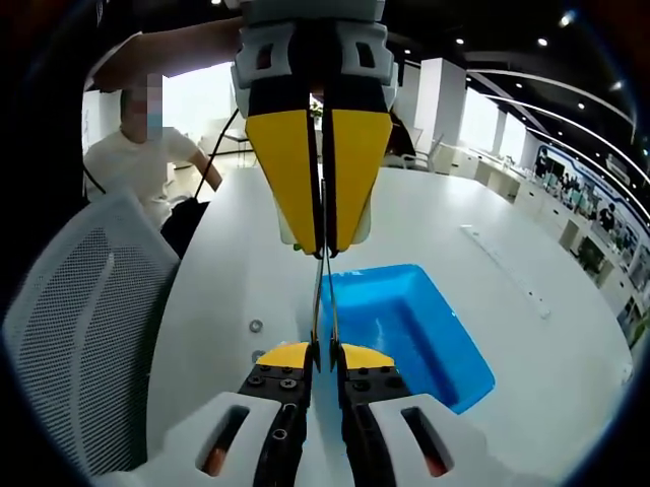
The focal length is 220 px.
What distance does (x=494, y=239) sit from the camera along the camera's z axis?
41.4cm

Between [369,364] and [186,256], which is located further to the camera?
[186,256]

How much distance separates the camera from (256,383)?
63 mm

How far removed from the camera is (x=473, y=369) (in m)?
0.138

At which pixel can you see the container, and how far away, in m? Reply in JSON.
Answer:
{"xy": [417, 336], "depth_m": 0.211}

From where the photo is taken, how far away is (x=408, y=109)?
332.9 cm

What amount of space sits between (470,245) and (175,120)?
465.9cm

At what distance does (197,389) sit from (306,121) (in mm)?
224

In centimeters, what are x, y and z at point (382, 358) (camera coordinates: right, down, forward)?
(2.4, 4.9, 8.5)

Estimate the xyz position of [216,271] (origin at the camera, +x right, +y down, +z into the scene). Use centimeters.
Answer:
(-15.6, 3.3, 27.3)

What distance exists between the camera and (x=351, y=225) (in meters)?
0.064

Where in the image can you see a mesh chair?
[71,336]

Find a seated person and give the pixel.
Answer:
[126, 148]

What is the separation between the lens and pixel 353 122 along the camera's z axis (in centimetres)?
6.1

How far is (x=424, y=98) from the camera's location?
3099 millimetres

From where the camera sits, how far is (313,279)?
280mm

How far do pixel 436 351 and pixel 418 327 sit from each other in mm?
37

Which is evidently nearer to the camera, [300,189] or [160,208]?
[300,189]

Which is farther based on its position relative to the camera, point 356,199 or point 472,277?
point 472,277

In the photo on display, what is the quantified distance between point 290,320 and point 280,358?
14.6 centimetres
